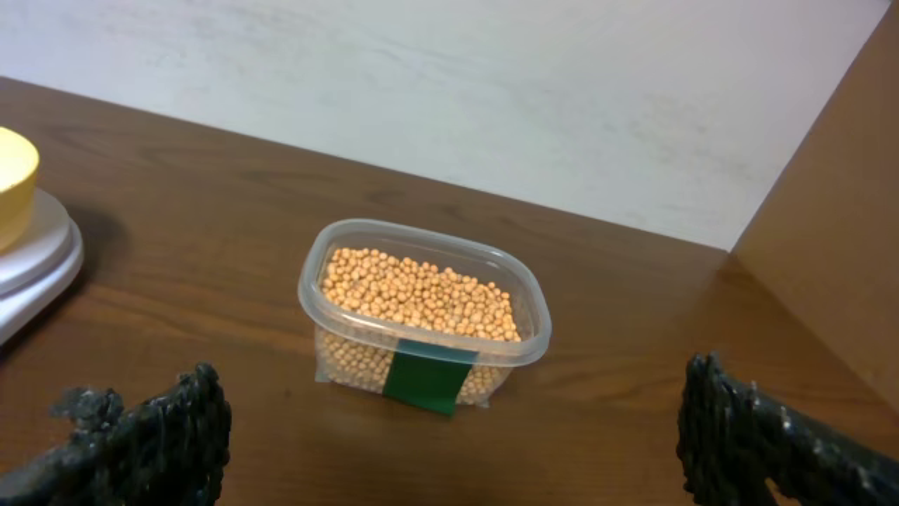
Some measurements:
The yellow scoop @ 20,159 — how much sideways and how much up or down to line up (inches)? 10 inches to the left / 0 inches up
can u tell if the white scale @ 42,259 is left or right of gripper left
The white scale @ 42,259: still ahead of the fingertips after they advance 3 inches in the direction they face? Yes or no? yes
Along the direction of approach, how far does the yellow scoop @ 20,159 lie ahead of the tips (inches)? 8 inches
